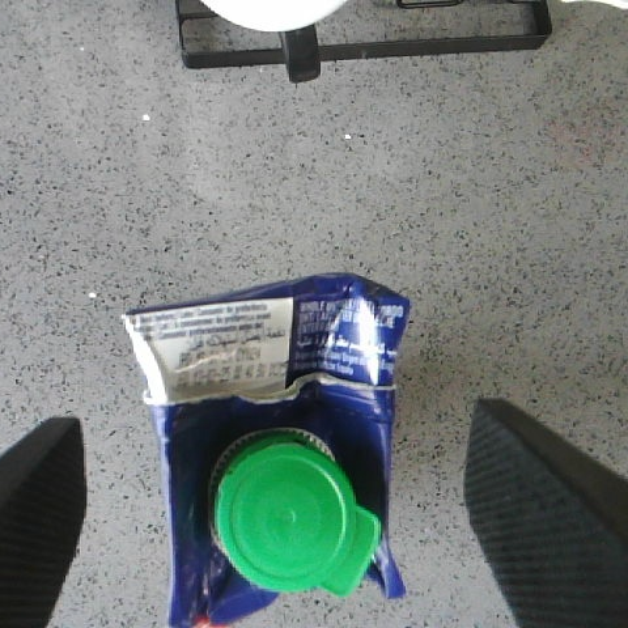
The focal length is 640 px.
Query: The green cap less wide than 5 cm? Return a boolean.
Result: True
